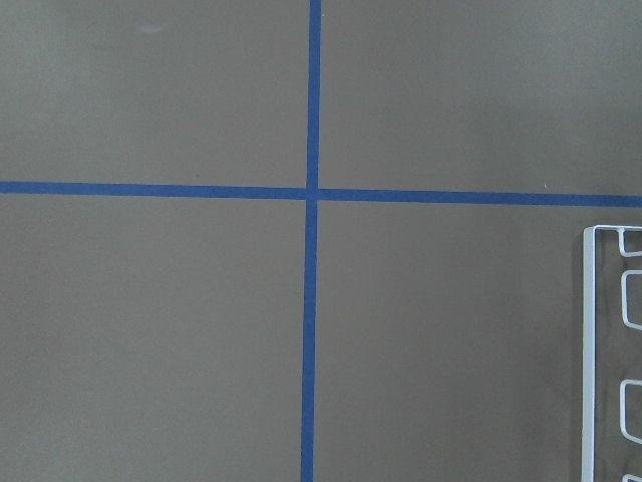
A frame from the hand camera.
Question: Where along the depth axis is the point at [425, 60], counting from the camera? [centimetres] Return JSON.
Answer: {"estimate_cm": 41.1}

Question: distance from camera to the point at [528, 351]? [centimetres] Return JSON.
Answer: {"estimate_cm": 39.0}

Question: What is the direct line distance between the point at [379, 411] and the point at [528, 351]? [centimetres] Return JSON.
Answer: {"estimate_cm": 13.4}

Question: Please tell me the depth of the point at [395, 84] as seen from the camera. [centimetres] Return JSON.
Answer: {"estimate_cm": 40.9}

